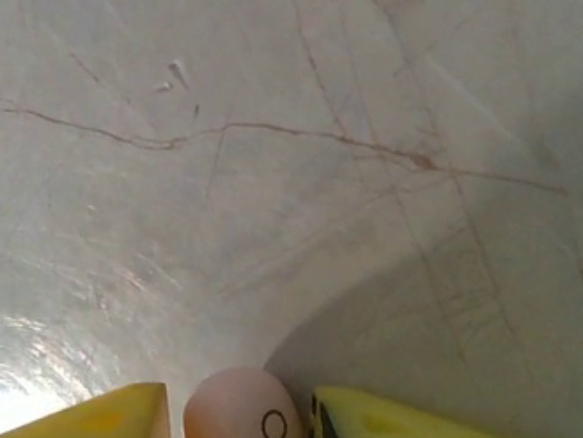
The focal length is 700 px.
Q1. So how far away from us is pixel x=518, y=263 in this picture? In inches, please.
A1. 2.9 in or so.

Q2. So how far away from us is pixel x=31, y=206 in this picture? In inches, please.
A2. 4.6 in or so.

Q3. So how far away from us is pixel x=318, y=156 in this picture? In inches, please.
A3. 3.3 in or so.

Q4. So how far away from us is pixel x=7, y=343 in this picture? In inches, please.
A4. 5.3 in or so.

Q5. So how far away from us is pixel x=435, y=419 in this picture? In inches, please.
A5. 3.2 in or so.

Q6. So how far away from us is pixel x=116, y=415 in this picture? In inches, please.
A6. 3.2 in or so.

